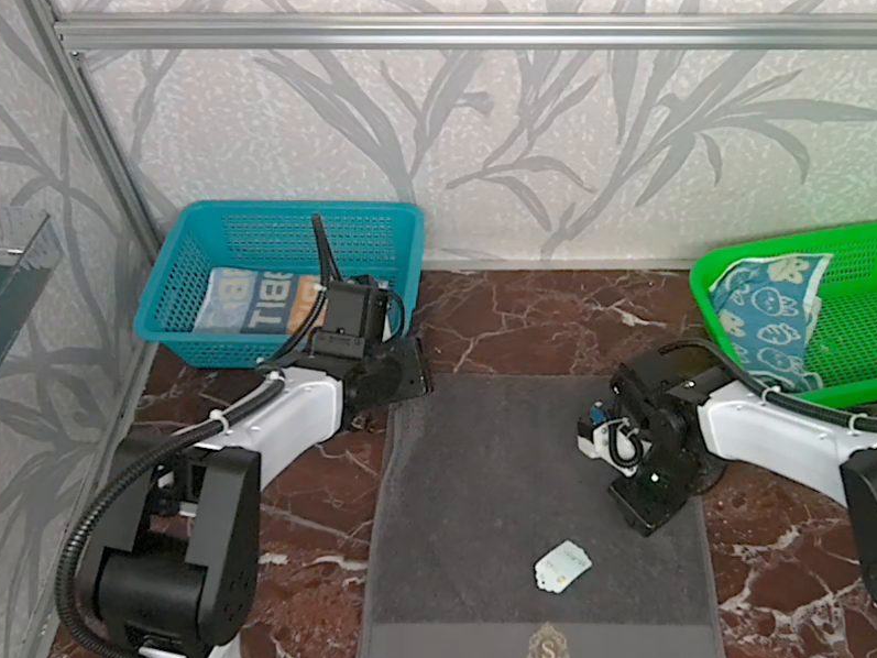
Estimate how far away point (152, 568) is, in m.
0.515
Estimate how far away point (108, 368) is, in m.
1.137
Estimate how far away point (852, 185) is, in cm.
118.3
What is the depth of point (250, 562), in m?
0.541
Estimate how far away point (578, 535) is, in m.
0.945
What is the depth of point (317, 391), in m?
0.681
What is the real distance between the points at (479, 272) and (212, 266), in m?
0.396
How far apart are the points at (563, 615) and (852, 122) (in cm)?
74.9
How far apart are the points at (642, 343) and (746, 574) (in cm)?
35.4
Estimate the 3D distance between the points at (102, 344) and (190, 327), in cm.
12.0
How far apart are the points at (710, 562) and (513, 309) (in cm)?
45.9
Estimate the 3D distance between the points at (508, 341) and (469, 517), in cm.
29.0
